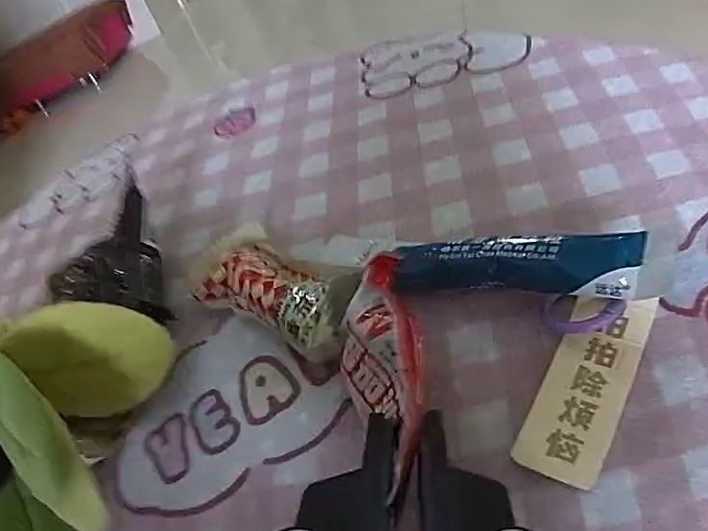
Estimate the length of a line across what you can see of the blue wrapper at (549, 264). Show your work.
Real size ≈ 5.8 cm
Endpoints: (394, 272), (644, 260)
Apparent size = √((644 − 394)² + (272 − 260)²) = 250 px
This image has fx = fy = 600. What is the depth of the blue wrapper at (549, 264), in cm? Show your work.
Distance from the camera = focal length × real size / apparent size = 600 × 5.8 / 250 = 13.9 cm
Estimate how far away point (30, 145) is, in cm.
228.1
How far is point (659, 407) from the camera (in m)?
0.109
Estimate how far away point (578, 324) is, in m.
0.127
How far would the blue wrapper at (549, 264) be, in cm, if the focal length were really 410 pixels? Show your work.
Distance from the camera = focal length × real size / apparent size = 410 × 5.8 / 250 = 9.5 cm
